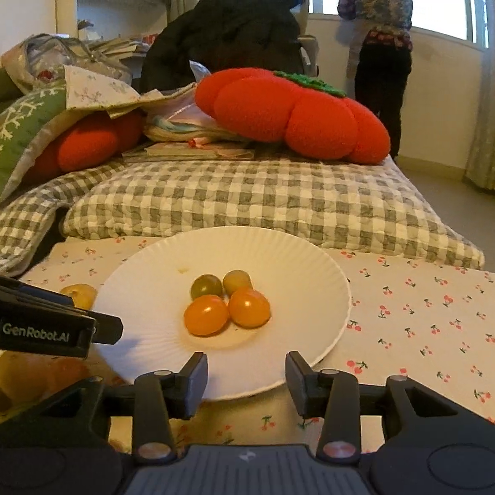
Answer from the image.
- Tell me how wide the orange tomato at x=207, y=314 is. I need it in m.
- Approx. 0.037 metres.
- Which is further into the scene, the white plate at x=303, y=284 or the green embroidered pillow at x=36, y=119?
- The green embroidered pillow.
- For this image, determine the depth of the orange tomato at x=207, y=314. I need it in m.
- Approx. 0.245 metres.
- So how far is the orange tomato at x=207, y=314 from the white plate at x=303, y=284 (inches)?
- Approx. 3.6 inches.
